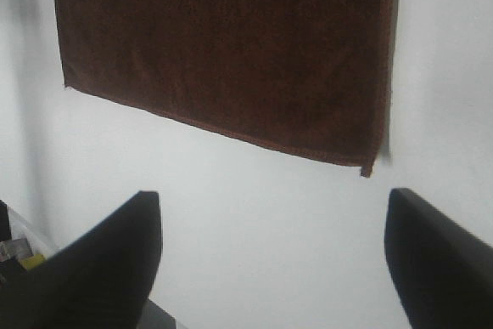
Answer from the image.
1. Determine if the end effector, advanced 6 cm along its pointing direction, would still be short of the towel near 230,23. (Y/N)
Y.
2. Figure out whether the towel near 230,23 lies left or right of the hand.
Left.
